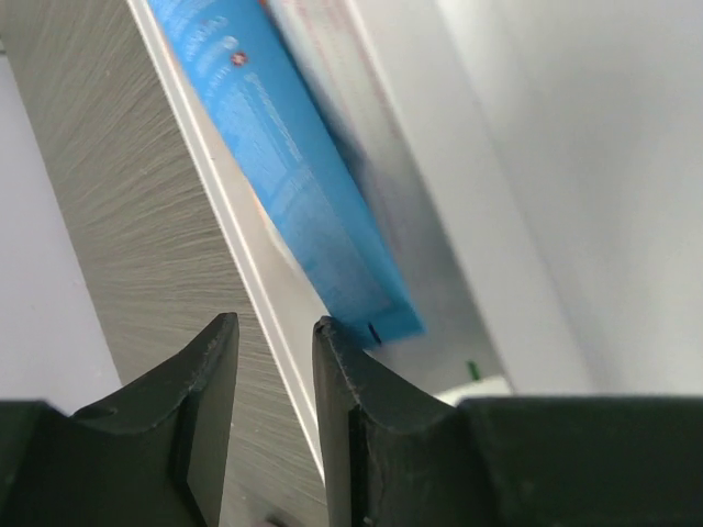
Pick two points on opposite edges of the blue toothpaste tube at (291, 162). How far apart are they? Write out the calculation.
Real size ≈ 2.6 cm
Opposite edges: (251, 184), (332, 141)
Apparent size = √((332 - 251)² + (184 - 141)²) = 92 px
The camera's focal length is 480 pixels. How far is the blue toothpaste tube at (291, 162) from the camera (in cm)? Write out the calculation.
Distance from the camera = focal length × real size / apparent size = 480 × 2.6 / 92 = 13.6 cm
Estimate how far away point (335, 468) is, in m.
0.087
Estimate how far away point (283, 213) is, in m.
0.134
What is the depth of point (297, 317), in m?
0.175
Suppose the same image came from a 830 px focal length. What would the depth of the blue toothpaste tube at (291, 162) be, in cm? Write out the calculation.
Distance from the camera = focal length × real size / apparent size = 830 × 2.6 / 92 = 23.5 cm
